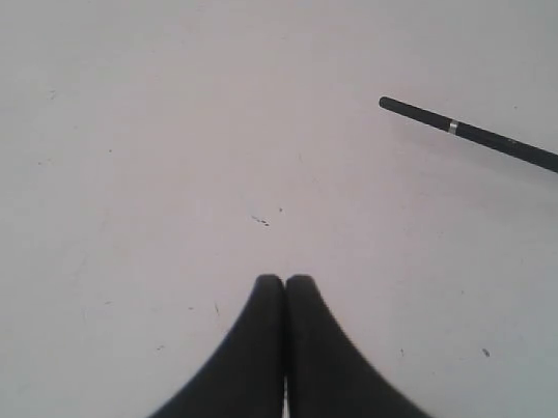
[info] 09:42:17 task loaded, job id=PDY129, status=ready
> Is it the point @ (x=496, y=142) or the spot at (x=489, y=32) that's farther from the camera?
spot at (x=489, y=32)
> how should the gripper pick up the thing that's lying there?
pinch it gently across its narrow width
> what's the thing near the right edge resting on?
a thin black stick-like object with a silvery band is lying on a pale, marked surface.
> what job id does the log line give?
the job id in the log is PDY129.
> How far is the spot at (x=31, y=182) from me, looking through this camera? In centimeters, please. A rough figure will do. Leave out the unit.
37
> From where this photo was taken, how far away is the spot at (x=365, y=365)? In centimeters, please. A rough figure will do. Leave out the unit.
8
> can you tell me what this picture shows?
a dark gripper points at a pale, scuffed surface with a slim black stick-like object lying at the upper right.
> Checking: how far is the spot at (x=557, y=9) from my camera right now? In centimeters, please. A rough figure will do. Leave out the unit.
51
